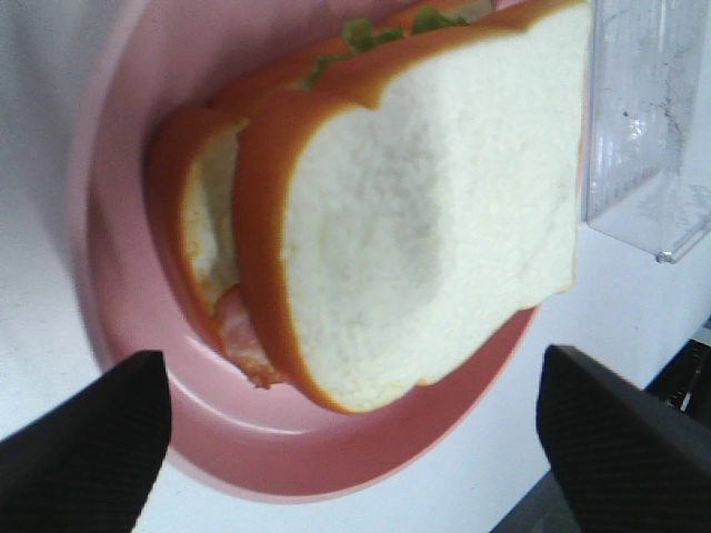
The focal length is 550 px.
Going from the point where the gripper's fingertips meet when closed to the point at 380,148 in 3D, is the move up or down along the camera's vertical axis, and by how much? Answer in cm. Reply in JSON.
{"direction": "up", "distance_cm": 5.4}

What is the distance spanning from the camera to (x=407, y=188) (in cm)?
13.6

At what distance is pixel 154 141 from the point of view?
5.73 inches

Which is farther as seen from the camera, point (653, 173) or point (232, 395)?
point (653, 173)

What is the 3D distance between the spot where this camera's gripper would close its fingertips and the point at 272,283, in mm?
30

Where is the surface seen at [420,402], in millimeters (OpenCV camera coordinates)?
(29, 70, 238)

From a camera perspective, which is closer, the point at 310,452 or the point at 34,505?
the point at 34,505

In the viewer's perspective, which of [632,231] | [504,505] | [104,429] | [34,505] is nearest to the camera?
[34,505]

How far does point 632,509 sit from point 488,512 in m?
0.314

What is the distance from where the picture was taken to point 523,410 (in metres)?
0.355

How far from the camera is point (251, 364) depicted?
157mm

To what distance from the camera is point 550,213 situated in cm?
17.5

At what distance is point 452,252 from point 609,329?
30.3cm

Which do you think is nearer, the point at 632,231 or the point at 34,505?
the point at 34,505

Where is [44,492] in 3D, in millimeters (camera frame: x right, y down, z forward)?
(-41, 33, 73)

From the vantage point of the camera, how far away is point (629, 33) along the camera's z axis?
26.5cm

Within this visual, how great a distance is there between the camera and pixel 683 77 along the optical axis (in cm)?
24.9

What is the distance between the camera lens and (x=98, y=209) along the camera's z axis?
0.436 feet

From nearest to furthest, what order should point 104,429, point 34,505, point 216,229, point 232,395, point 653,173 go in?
1. point 34,505
2. point 104,429
3. point 216,229
4. point 232,395
5. point 653,173

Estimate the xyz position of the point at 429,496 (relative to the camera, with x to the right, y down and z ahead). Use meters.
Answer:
(0.042, 0.143, 0.309)

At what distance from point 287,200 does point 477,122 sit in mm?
56

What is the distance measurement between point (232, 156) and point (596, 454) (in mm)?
104

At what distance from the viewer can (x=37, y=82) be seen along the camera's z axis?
131 millimetres

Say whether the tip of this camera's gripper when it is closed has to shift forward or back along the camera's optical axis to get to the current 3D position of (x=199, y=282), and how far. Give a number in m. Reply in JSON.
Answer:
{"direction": "forward", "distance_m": 0.027}

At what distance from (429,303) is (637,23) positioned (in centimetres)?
19.6

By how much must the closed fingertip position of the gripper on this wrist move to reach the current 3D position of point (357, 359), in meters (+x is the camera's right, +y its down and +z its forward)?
(0.001, -0.001, 0.024)

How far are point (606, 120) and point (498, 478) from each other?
23.1 cm
